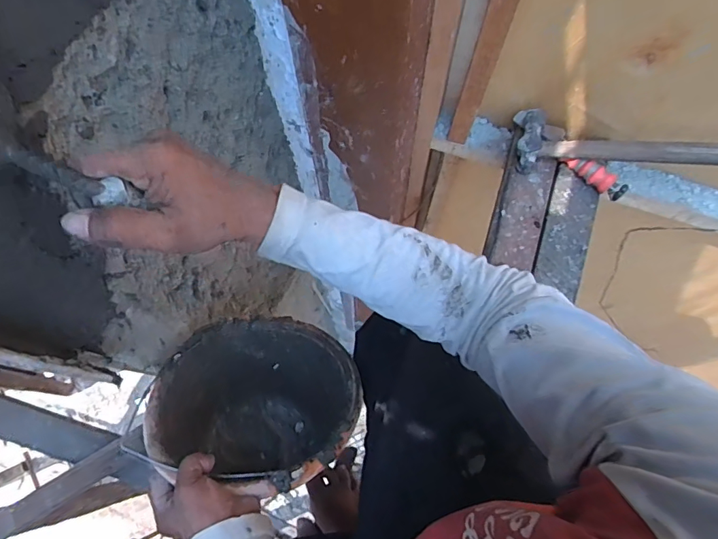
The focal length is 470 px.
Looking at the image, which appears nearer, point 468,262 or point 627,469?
point 627,469

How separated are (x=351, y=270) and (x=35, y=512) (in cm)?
72.7

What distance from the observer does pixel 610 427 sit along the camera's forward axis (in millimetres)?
261

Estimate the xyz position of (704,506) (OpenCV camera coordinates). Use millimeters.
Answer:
(153, 105, 206)

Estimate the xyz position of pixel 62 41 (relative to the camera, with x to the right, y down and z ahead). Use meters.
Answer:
(-0.208, -0.160, 0.326)

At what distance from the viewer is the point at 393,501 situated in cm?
50.1

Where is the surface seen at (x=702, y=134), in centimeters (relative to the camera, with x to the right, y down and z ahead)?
(53.1, -20.9, 72.2)

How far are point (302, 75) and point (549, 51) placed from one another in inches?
13.57

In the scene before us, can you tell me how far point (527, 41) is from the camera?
2.201 ft

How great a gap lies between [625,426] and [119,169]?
0.328m

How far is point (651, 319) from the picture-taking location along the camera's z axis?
1386 millimetres

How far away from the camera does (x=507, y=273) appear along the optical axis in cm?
39.5

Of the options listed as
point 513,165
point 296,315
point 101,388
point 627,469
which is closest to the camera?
point 627,469

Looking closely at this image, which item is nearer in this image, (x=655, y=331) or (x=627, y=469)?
(x=627, y=469)

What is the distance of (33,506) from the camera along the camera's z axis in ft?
2.397

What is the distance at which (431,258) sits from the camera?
383 millimetres

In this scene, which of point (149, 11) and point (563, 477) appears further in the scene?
point (149, 11)

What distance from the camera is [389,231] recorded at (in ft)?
1.242

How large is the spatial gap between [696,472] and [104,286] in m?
0.494

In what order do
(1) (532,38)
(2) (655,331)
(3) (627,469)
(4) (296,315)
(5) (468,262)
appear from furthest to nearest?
(2) (655,331) → (4) (296,315) → (1) (532,38) → (5) (468,262) → (3) (627,469)

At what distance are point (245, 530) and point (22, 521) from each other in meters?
0.504

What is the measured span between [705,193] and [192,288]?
831mm

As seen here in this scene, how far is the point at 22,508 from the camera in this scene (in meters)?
0.721
